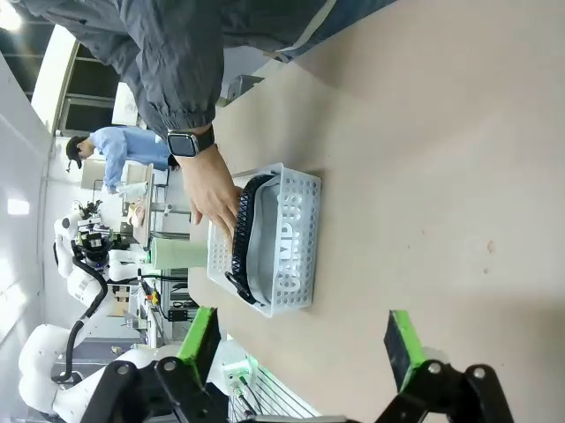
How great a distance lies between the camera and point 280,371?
53.2cm

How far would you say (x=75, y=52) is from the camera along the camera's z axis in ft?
12.69

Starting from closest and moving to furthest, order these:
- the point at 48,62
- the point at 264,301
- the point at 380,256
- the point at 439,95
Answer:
the point at 439,95, the point at 380,256, the point at 264,301, the point at 48,62

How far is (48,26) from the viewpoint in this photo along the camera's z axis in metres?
3.43

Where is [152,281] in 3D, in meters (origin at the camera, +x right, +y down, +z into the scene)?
(-0.934, 0.457, 2.127)

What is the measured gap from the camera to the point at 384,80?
36.6 centimetres

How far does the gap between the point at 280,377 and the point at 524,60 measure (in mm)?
588

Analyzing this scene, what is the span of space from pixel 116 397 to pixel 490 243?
29.1 centimetres

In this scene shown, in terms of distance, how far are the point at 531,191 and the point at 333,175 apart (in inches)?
10.82

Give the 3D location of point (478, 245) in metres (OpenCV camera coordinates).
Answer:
(0.179, 0.026, 0.256)

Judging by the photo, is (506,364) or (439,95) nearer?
(506,364)

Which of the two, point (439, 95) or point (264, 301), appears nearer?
point (439, 95)

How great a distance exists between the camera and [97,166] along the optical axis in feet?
14.31

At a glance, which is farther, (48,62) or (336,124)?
(48,62)

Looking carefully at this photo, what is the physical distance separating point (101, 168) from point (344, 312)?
197.58 inches

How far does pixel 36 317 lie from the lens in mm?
3923

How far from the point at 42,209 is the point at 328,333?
5.37 metres

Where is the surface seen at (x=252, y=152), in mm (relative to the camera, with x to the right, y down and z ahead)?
(-68, -141, 686)

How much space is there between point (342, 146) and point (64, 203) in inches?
207.77

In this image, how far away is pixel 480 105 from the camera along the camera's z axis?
0.26 metres

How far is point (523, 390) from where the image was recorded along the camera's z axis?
0.19m

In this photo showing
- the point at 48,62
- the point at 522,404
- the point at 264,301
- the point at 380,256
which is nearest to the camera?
the point at 522,404

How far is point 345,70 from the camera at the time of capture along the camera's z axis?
1.417 ft
